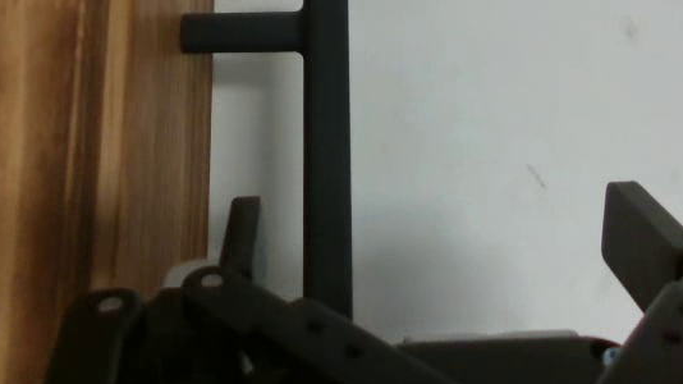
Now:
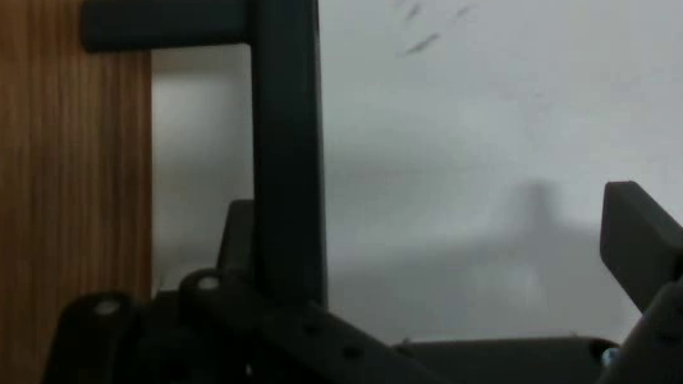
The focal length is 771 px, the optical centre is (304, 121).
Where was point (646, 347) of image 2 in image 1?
on the gripper
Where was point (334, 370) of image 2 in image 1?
on the gripper
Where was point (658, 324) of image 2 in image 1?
on the gripper
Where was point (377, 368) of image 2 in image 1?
on the gripper
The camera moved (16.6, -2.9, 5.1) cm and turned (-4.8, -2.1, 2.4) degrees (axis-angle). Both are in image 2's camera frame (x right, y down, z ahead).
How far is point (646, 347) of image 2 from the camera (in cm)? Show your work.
Same point in image 1: it moves with the camera, so can't triangulate
Estimated depth ≈ 10.6 cm
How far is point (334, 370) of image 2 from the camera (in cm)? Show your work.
Same point in image 1: it moves with the camera, so can't triangulate
Estimated depth ≈ 10.4 cm
